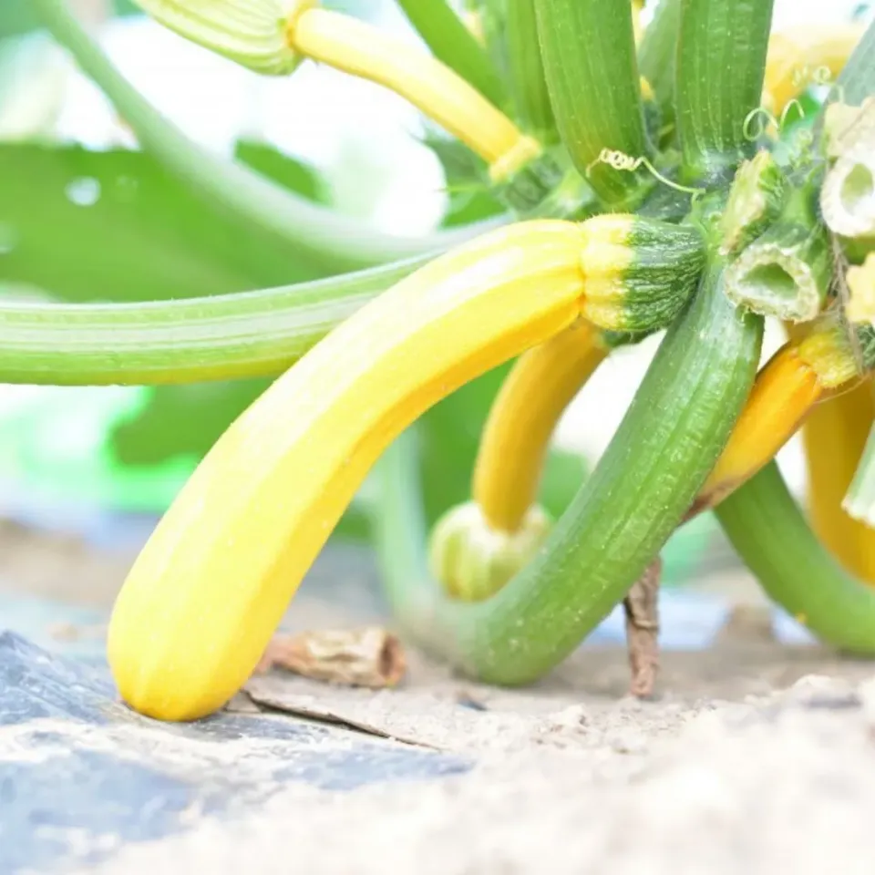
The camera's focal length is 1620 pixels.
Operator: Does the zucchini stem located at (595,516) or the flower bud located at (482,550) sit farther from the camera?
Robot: The flower bud.
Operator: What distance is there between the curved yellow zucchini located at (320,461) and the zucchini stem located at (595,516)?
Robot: 8.2 cm.
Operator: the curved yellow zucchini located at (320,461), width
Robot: 3.6 cm.
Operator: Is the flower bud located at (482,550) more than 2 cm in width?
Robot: Yes.
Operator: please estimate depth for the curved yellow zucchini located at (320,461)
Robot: 44.1 cm.
